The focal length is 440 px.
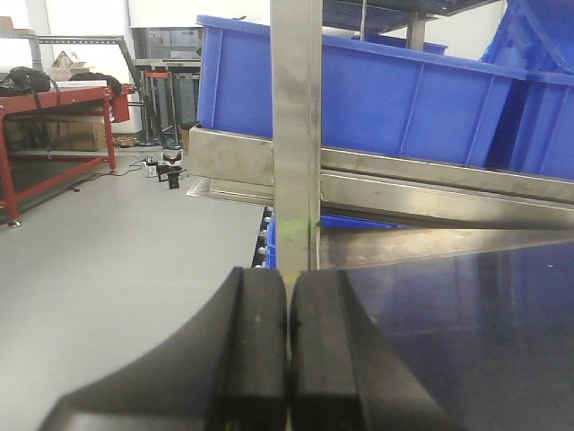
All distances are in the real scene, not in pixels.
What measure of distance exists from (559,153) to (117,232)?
2457mm

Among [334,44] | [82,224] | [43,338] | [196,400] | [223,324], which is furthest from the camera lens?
[82,224]

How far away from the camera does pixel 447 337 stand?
0.35 m

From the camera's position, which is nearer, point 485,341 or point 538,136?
point 485,341

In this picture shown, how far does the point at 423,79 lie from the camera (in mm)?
637

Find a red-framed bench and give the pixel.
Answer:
(54, 100)

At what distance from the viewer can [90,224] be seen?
2797mm

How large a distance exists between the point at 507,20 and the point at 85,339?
164.2 centimetres

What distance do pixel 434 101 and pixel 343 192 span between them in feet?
0.64

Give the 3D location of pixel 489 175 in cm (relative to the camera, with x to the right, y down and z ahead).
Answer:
(31.0, -2.8, 63.8)

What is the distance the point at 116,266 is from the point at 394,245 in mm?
1947

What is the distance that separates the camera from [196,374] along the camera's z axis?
0.07m

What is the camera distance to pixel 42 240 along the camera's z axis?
8.442 ft

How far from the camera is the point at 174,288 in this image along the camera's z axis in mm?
2000

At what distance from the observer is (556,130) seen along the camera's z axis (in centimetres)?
64.8

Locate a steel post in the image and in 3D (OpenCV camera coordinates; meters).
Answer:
(296, 135), at (0.029, -0.079, 0.583)

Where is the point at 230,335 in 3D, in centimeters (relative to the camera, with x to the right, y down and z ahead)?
(-0.9, 2.7, 8.4)

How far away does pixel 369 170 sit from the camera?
0.64 m

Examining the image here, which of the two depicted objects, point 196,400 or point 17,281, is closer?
point 196,400
